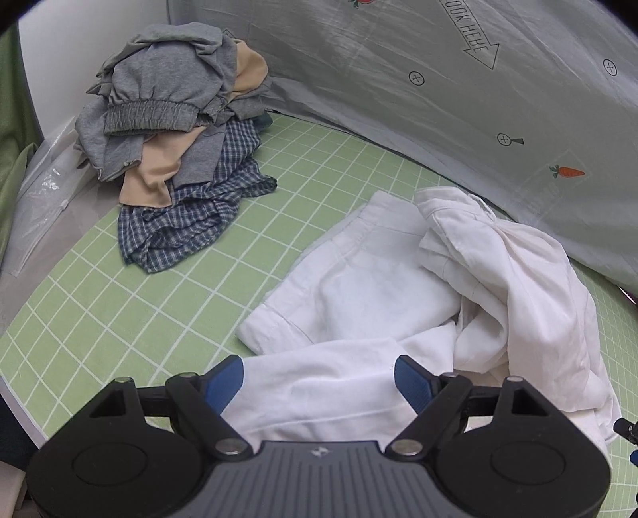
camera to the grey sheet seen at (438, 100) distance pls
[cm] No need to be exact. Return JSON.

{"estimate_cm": 42}

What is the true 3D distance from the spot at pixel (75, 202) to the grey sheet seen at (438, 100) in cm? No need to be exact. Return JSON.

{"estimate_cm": 63}

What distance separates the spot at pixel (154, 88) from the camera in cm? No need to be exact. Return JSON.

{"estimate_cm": 28}

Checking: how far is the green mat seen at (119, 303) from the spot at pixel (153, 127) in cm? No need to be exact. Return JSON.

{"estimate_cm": 24}

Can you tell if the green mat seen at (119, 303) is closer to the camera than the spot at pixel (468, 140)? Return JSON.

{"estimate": true}

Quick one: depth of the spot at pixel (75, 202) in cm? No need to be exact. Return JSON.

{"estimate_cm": 33}

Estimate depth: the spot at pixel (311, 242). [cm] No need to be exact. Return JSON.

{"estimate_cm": 34}

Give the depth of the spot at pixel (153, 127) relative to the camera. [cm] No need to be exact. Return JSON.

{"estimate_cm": 31}

